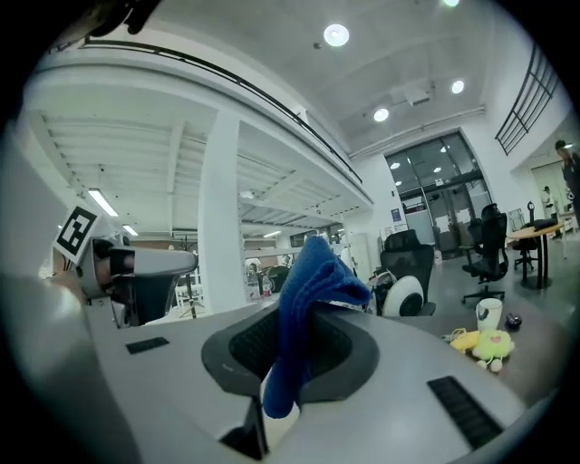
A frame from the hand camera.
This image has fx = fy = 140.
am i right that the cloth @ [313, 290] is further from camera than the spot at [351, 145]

No.

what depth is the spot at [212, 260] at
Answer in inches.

27.0

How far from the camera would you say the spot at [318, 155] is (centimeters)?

205.0

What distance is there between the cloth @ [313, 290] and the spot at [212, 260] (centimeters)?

76.3

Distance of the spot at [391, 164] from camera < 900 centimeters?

Yes.

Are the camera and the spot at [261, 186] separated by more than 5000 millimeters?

No.

